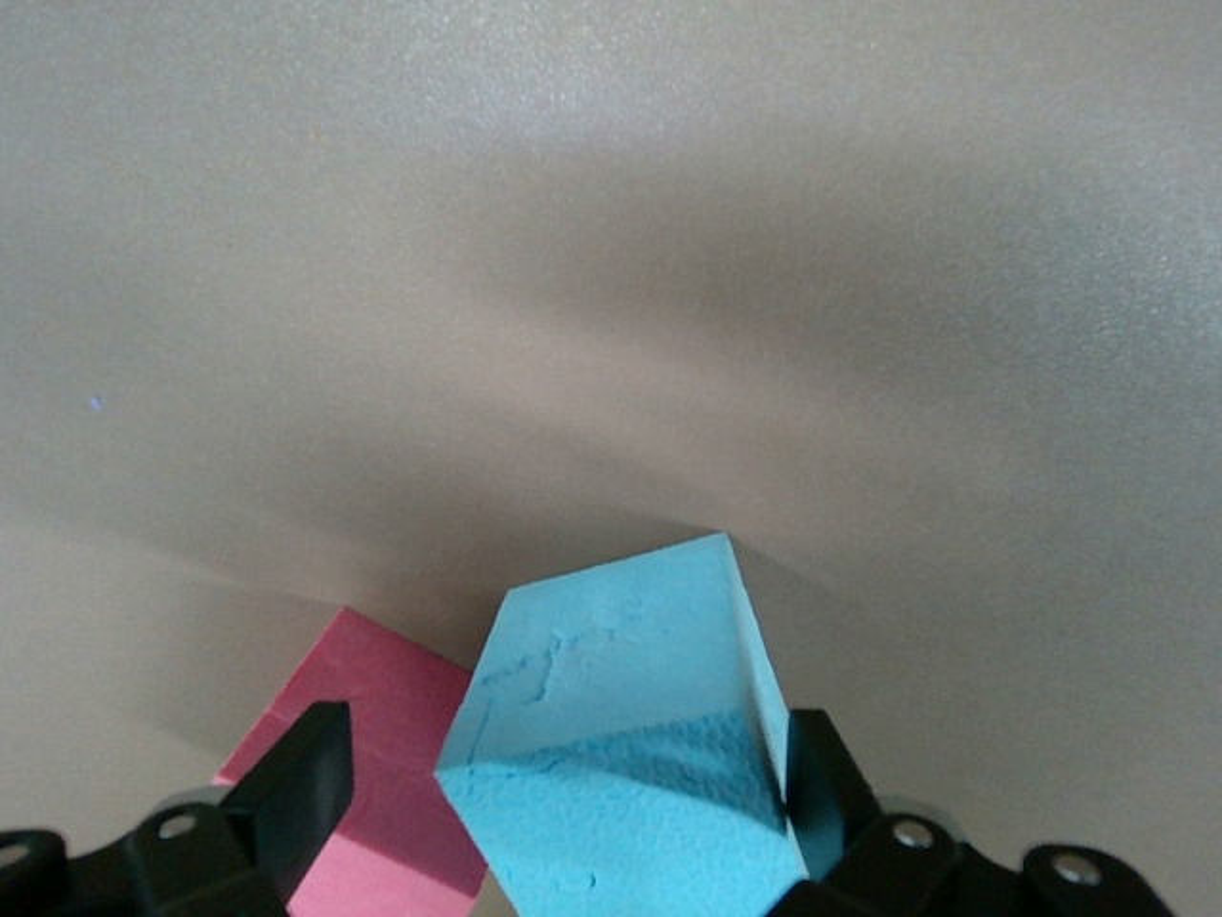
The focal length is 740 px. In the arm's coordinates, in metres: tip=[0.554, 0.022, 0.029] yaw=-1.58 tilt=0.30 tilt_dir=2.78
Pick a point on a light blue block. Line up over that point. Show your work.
Light blue block: at (613, 763)
Spot straight below the gripper: (570, 746)
Gap right in the picture ≈ 0.013 m
Gap up in the picture ≈ 0.021 m (measured in the arm's xy plane; from this camera angle, the point appears below the landing spot)
Picture right, in the arm's axes = (cos(yaw), sin(yaw)) = (cos(-1.58), sin(-1.58)) = (-0.009, -1.000)
Picture up, in the arm's axes = (-sin(yaw), cos(yaw)) = (1.000, -0.009)
Move = gap right · picture right + gap up · picture up = 0.013 · (-0.009, -1.000) + 0.021 · (1.000, -0.009) = (0.021, -0.013) m
Goal = tip + move = (0.554, 0.022) + (0.021, -0.013) = (0.575, 0.009) m
Distance to move = √(0.021² + (-0.013)²) = 0.025 m
Lined up to begin with (within 0.02 m)? 0.025 ≥ 0.02, so no
